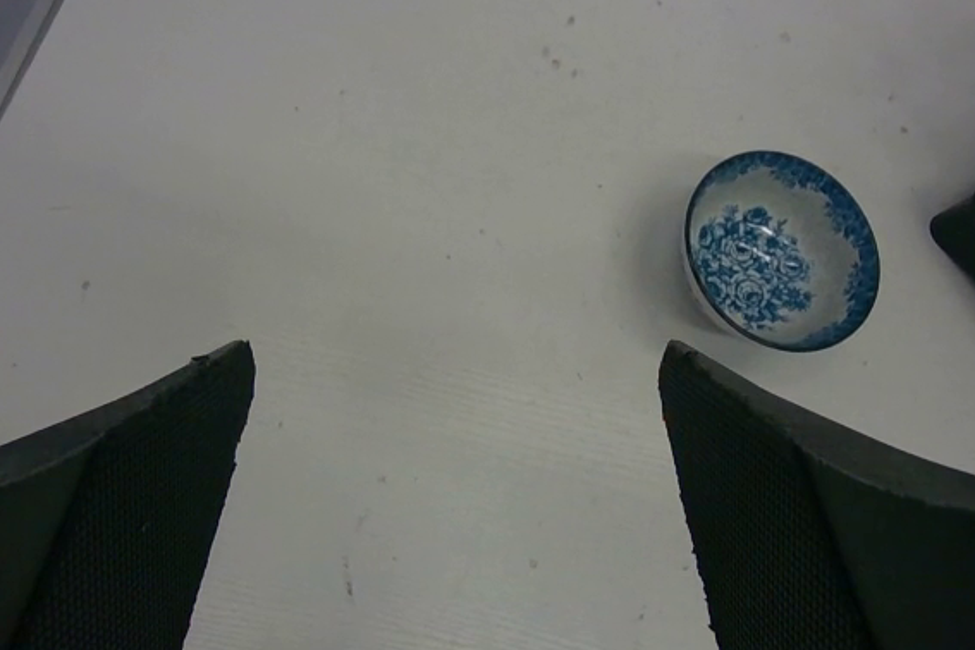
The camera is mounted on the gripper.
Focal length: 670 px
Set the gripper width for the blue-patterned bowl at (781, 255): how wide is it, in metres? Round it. 0.11 m
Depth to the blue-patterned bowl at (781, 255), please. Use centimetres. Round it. 41 cm
